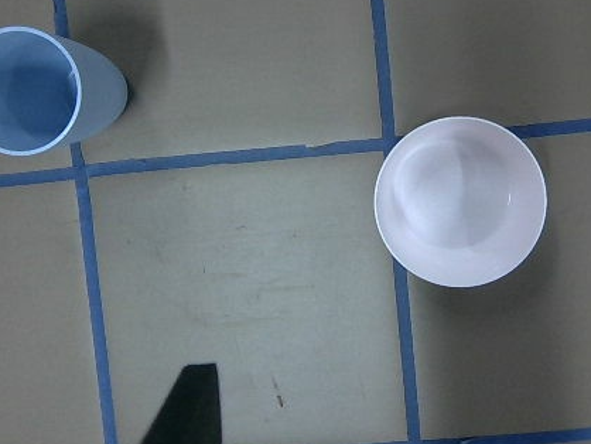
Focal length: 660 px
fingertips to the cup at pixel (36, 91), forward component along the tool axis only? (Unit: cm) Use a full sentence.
The approach depth from the fingertips to the cup at pixel (36, 91) is about 32.1 cm.

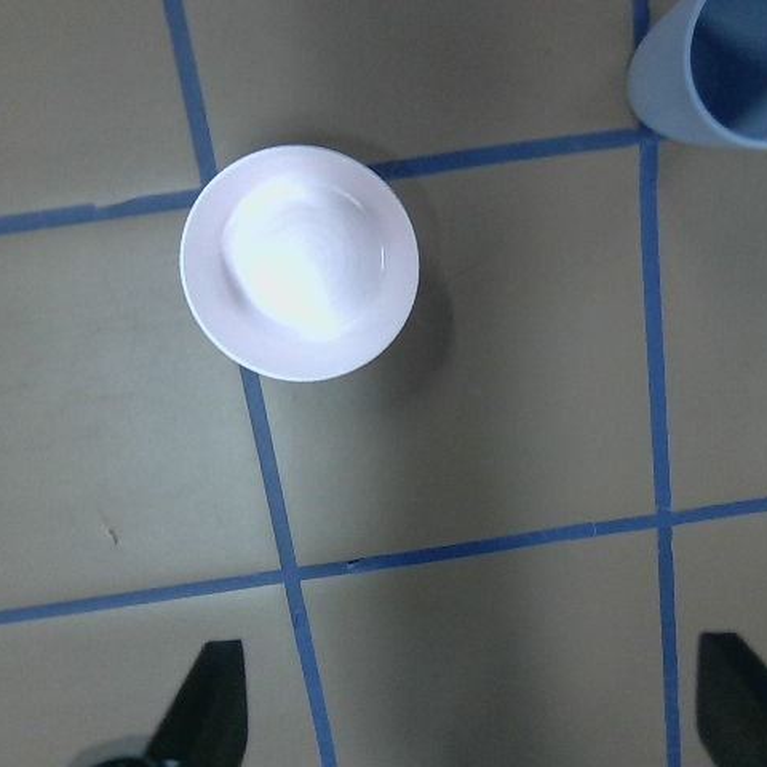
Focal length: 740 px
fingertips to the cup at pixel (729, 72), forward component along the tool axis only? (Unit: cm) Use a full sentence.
The approach depth from the fingertips to the cup at pixel (729, 72) is about 25.6 cm.

